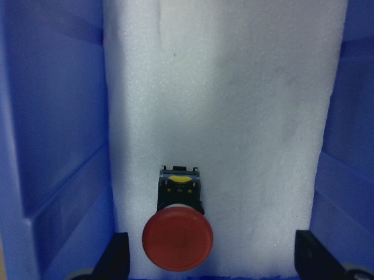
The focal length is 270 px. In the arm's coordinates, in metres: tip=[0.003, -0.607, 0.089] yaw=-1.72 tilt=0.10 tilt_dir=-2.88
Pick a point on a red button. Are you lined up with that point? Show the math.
Red button: pixel (177, 239)
Going straight down, the gripper lands at: (209, 238)
Offset right in the picture ≈ -0.019 m
Offset up in the picture ≈ 0.009 m
Picture right, in the arm's axes = (cos(yaw), sin(yaw)) = (cos(-1.72), sin(-1.72)) = (-0.149, -0.989)
Picture up, in the arm's axes = (-sin(yaw), cos(yaw)) = (0.989, -0.149)
Move = offset right × picture right + offset up × picture up = -0.019 × (-0.149, -0.989) + 0.009 × (0.989, -0.149) = (0.012, 0.017) m
Target = tip + move = (0.003, -0.607) + (0.012, 0.017) = (0.015, -0.590) m
Length of the move = √(0.012² + 0.017²) = 0.021 m
Lined up (within 0.02 m)? 0.021 ≥ 0.02, so no
